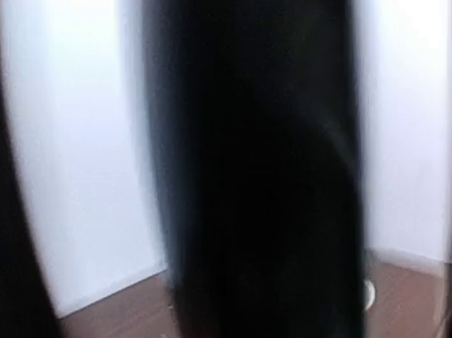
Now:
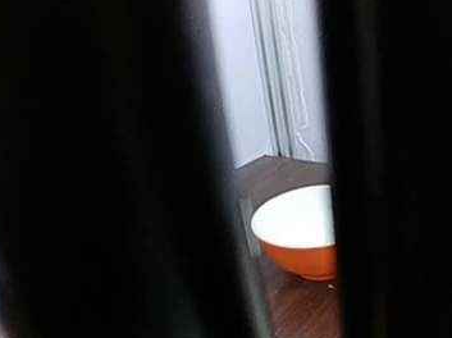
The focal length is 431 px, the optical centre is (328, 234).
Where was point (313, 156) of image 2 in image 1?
hidden
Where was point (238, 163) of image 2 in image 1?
hidden
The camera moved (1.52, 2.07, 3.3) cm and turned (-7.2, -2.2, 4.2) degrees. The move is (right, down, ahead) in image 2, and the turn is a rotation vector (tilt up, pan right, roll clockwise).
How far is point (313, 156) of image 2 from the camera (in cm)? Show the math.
Match in image 1: hidden, so can't triangulate
Depth ≈ 74.2 cm
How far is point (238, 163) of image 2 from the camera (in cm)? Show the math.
Match in image 1: hidden, so can't triangulate
Depth ≈ 67.9 cm
